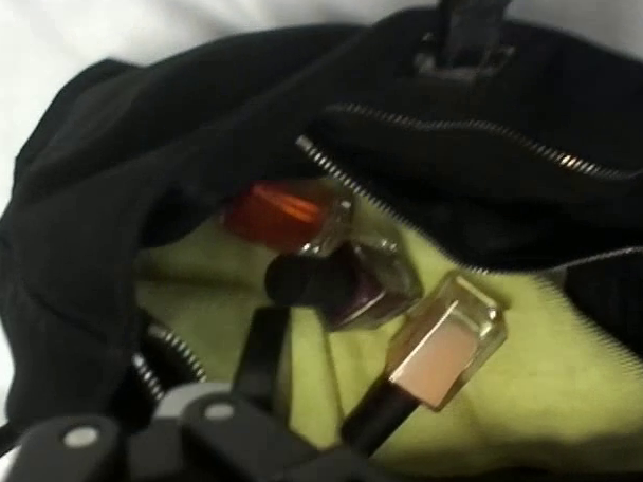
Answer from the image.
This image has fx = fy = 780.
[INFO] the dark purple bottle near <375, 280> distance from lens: 0.272m
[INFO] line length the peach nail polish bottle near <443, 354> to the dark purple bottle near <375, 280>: 0.044m
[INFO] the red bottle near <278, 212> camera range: 0.282m
